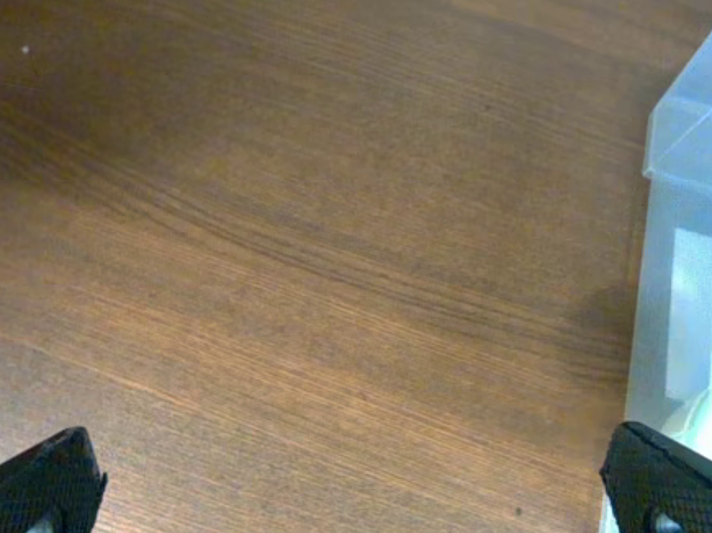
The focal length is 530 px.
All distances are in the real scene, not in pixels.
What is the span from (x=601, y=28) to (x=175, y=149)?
1.203 ft

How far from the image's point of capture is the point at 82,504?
9.0cm

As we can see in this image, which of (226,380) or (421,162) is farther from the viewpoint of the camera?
(421,162)

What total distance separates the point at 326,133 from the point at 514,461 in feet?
0.86

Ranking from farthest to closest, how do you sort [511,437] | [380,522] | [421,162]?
[421,162] > [511,437] > [380,522]

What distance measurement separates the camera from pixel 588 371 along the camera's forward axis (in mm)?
347

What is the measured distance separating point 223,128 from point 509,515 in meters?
0.33

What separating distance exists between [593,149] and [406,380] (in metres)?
0.23

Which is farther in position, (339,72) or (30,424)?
(339,72)

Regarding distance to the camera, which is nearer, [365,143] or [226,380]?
[226,380]

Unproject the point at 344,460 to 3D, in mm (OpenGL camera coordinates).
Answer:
(-7, -117, -320)

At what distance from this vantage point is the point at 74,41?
1.363 feet

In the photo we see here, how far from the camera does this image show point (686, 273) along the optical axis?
0.37m

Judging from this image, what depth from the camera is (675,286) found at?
369mm

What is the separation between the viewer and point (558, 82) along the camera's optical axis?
428mm

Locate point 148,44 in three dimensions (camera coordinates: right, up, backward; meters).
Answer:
(-0.164, 0.175, -0.418)

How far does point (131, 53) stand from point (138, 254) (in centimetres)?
17.2

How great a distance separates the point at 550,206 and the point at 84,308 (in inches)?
12.94

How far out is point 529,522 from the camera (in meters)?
0.31

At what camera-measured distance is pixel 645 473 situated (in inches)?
3.29

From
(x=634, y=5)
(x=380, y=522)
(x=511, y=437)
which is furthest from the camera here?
(x=634, y=5)

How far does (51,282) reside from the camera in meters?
0.35

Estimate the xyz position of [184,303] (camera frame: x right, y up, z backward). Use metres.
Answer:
(-0.112, -0.024, -0.348)
